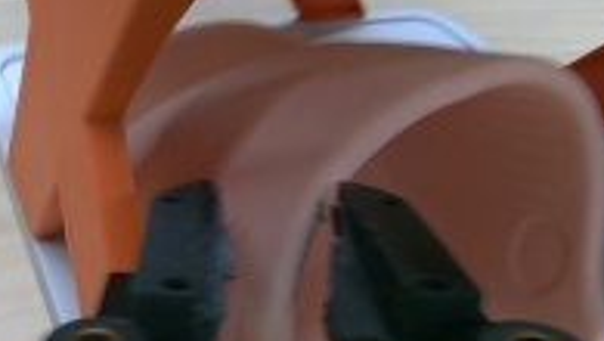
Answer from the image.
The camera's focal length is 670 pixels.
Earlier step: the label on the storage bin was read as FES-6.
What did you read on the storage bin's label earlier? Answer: FES-6
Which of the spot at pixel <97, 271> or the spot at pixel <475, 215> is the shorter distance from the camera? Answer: the spot at pixel <97, 271>
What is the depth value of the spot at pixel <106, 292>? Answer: about 8 centimetres
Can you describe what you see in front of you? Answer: A pink, hollow object with a wide curved opening fills most of my view, with dark gripper fingers at its rim. Angular orange parts surround it, and something white with a rounded corner lies underneath. The surface below is pale and looks like light wood.
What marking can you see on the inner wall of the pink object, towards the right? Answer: A faint round outline
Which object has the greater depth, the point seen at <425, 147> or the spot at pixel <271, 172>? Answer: the point seen at <425, 147>
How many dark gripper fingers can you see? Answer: Two
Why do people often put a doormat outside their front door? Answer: So that people can wipe dirt and water off their shoes before going inside.
